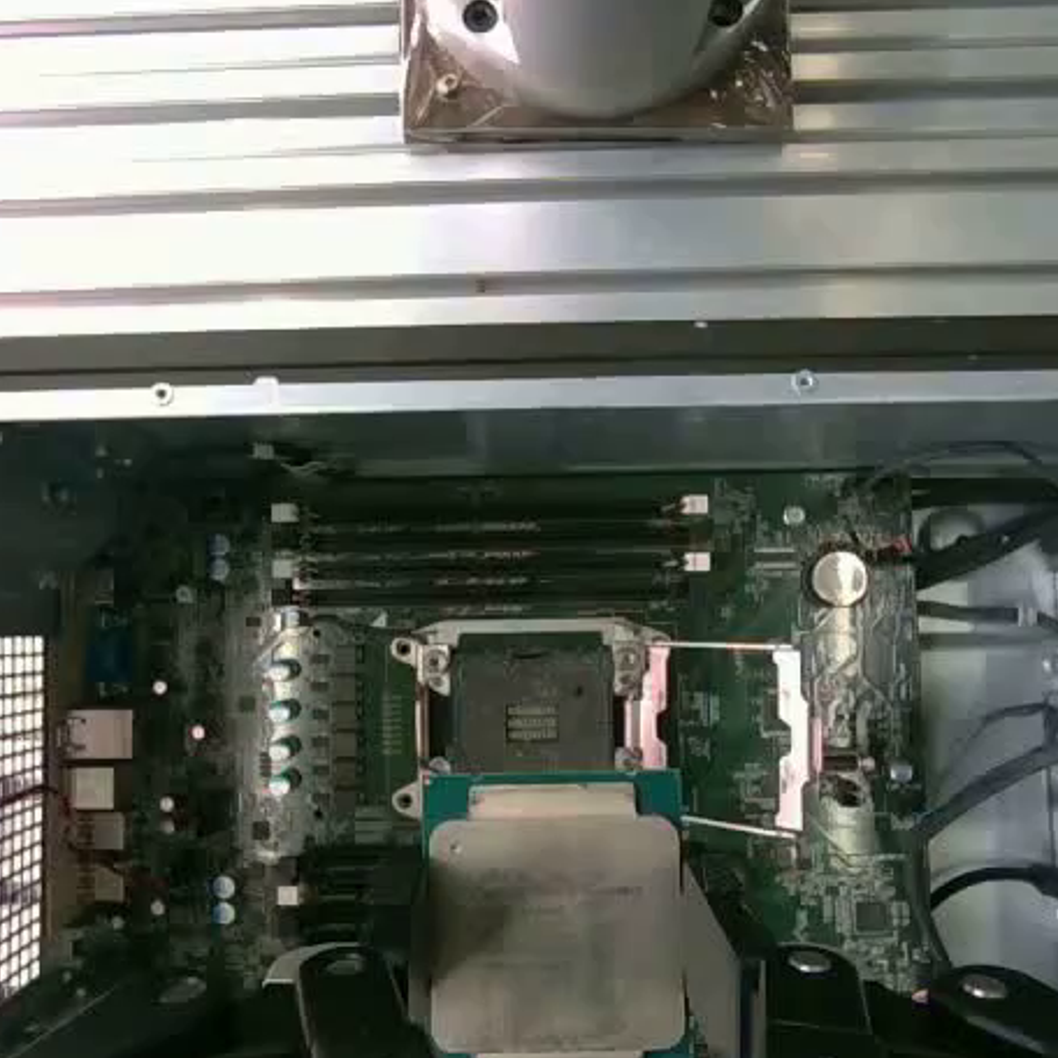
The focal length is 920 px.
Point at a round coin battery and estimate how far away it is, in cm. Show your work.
Position in the image: (831, 574)
Edges: (810, 578), (868, 578)
Size in pixels = 868 - 810 = 58 px
Physical size ≈ 2.2 cm
Depth = focal length * physical size / size in pixels = 920 * 2.2 / 58 = 34.9 cm
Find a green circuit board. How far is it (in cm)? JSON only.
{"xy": [205, 671], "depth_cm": 34.3}
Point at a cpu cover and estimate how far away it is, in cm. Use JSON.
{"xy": [801, 729], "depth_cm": 28.9}
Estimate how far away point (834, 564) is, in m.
0.34
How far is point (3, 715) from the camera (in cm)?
28.3
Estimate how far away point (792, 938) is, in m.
0.33
